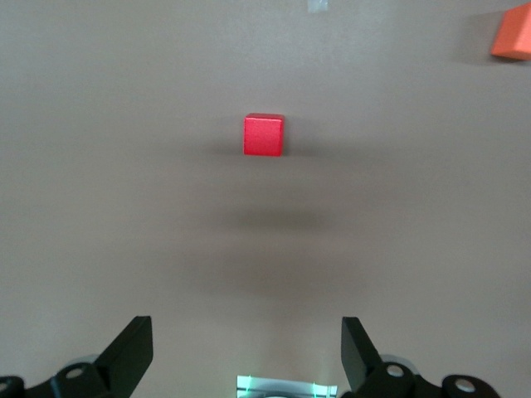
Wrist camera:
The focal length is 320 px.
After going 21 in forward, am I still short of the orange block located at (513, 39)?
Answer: No
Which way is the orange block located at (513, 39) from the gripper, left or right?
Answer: right
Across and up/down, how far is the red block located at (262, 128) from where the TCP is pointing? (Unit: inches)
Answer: 0.1 right; 5.3 up
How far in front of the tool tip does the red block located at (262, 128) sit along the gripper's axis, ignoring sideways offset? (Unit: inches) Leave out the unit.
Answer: 10.0
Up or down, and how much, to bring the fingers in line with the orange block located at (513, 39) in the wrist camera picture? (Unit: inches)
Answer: 9.0 up
